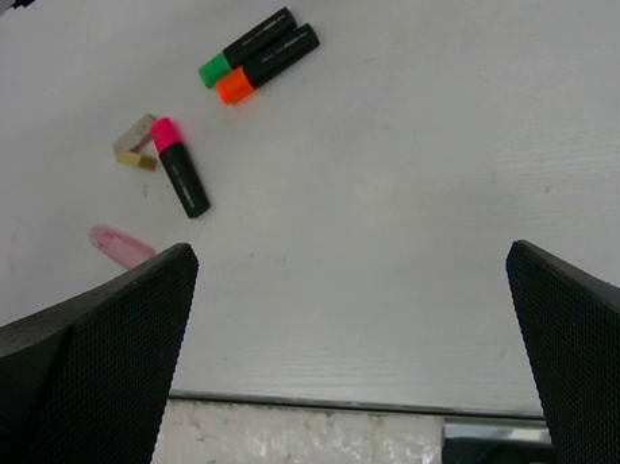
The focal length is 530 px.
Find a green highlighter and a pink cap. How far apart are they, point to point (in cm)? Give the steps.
Green highlighter: at (281, 23), depth ~ 47.9 cm
Pink cap: at (164, 131), depth ~ 50.8 cm
Offset in the image plane ~ 15.0 cm
Depth offset = 50.8 - 47.9 = 2.9 cm
Total distance = sqrt(offset in the image plane**2 + depth offset**2) = sqrt(15.0**2 + 2.9**2) = 15.3 cm
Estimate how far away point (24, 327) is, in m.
0.090
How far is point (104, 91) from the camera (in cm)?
57.7
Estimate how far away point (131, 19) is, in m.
0.581
